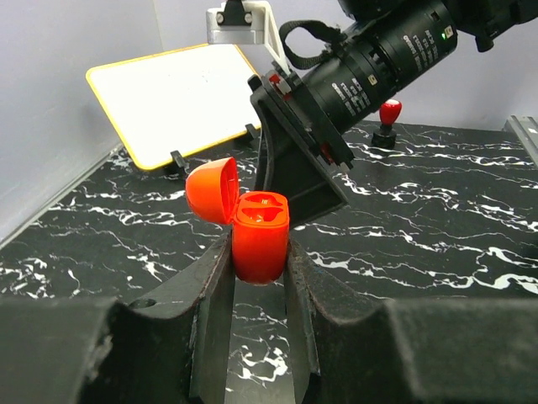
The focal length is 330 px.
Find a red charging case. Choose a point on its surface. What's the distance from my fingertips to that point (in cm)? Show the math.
Where the fingertips would meet: pixel (258, 246), depth ≈ 14.9 cm
Red charging case: pixel (256, 215), depth ≈ 12.4 cm
Forward = object depth − fingertip depth = 12.4 − 14.9 = -2.5 cm
Right of the fingertips ≈ 0.0 cm
Down from the fingertips ≈ -1.5 cm
Straight-line distance = √(forward² + right² + down²) = √((-2.5)² + 0.0² + (-1.5)²) = 2.9 cm
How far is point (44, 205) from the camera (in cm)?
49.3
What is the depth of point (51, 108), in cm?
51.7
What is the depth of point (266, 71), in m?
0.711
